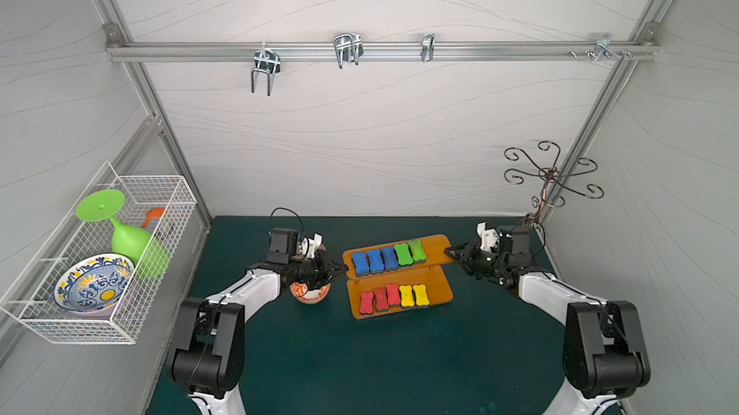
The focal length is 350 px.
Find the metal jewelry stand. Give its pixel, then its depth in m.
(552, 180), 0.894 m
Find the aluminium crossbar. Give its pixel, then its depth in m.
(611, 53), 0.752 m
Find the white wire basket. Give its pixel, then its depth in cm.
(111, 265), 64.0 cm
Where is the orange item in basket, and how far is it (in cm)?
(151, 214), 78.8 cm
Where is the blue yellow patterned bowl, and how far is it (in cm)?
(97, 283), 64.0 cm
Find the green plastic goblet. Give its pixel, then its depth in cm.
(103, 205), 59.2 cm
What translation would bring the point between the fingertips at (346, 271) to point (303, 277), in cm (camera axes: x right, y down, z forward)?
-9.6, 0.9, -9.8
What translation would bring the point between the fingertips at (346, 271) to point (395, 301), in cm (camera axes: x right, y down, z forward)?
13.5, 8.8, 6.7
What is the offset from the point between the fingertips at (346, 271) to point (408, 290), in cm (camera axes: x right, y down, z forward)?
17.4, 5.9, 9.1
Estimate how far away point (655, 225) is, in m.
0.796
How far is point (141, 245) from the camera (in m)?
0.639
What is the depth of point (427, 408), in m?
0.841
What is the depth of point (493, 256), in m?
0.838
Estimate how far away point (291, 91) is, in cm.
90.9
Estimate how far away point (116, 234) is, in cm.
63.1
